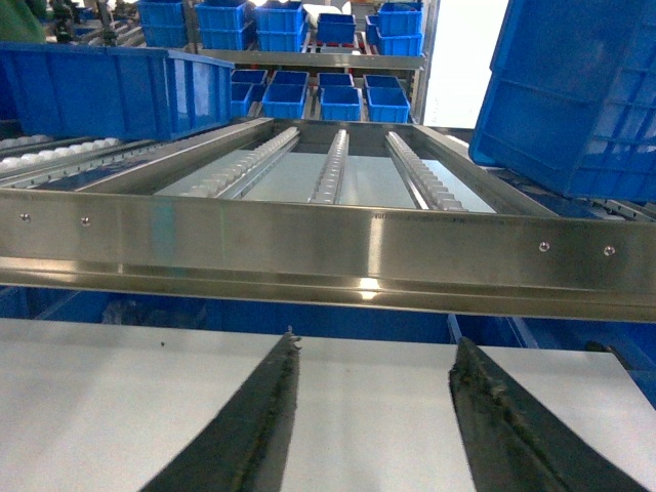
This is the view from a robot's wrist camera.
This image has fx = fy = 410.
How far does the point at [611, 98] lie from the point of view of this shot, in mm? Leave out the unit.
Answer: 389
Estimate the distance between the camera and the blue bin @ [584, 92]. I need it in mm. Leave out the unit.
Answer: 410
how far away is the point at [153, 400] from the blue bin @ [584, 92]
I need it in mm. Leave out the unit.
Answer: 519
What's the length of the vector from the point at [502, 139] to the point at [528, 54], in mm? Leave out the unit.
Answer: 103
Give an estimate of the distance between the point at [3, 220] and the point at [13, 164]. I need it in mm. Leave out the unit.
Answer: 319
